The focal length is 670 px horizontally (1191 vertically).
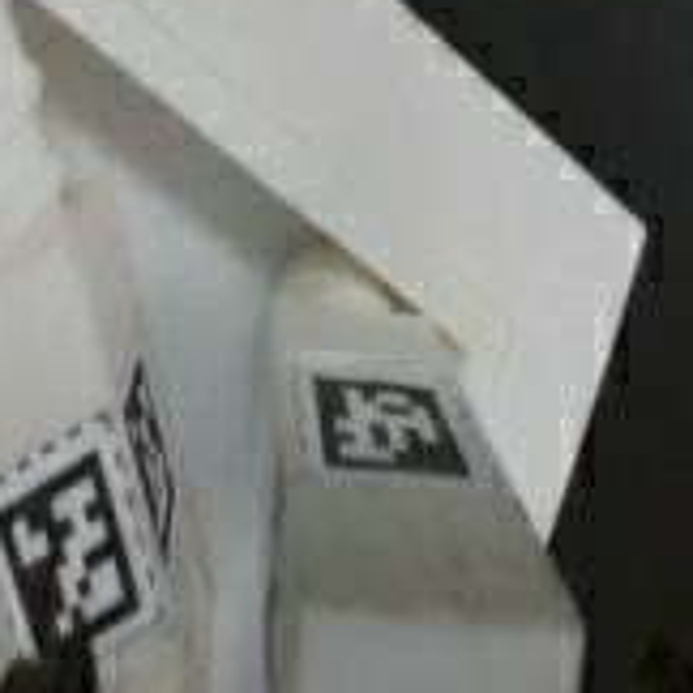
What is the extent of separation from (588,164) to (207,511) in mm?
102

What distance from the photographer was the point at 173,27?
0.12m

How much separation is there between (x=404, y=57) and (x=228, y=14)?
0.104 feet

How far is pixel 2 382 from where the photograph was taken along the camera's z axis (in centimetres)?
11.9

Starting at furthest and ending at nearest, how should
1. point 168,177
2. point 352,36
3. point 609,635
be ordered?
point 609,635
point 168,177
point 352,36

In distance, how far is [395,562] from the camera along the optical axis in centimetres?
7.6

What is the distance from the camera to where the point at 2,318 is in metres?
0.12

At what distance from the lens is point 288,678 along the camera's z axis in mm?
72

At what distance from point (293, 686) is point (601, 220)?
92mm

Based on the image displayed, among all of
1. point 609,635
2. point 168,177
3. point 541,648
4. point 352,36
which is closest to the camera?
point 541,648

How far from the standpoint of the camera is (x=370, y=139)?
0.409 feet

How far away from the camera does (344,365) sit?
0.369ft

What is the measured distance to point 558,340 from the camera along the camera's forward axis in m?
0.14

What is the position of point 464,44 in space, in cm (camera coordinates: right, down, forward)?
(2.6, -3.8, 15.3)

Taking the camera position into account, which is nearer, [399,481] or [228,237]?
[399,481]

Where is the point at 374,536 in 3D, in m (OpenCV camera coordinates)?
(0.003, 0.013, 0.079)

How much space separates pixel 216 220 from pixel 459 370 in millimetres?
57

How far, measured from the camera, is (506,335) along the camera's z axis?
0.444 feet

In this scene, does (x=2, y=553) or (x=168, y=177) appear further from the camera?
(x=168, y=177)

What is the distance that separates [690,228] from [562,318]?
0.05 metres

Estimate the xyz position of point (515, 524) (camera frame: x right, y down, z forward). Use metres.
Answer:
(0.021, 0.013, 0.086)

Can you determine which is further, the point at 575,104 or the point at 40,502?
the point at 575,104

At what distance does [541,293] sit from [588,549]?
63 mm
